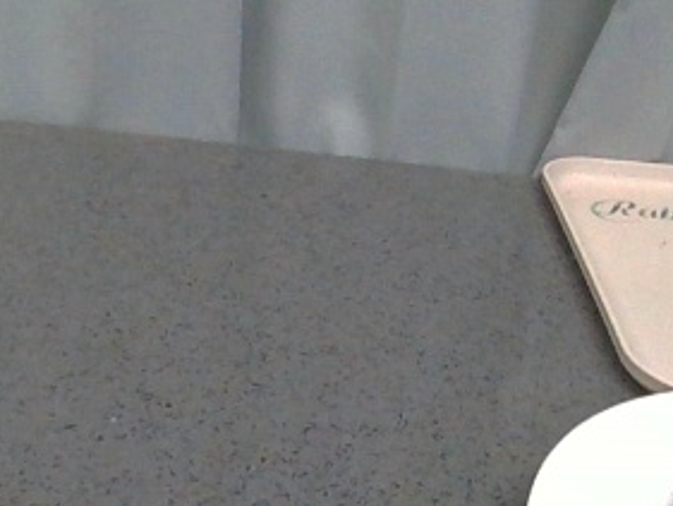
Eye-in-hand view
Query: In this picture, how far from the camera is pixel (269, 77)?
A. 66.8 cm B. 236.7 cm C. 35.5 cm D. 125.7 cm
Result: A
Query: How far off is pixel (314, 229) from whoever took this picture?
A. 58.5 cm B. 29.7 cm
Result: A
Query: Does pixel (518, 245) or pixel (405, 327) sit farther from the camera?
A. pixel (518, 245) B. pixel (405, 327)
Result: A
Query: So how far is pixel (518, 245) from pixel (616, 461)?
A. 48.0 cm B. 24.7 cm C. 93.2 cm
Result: B
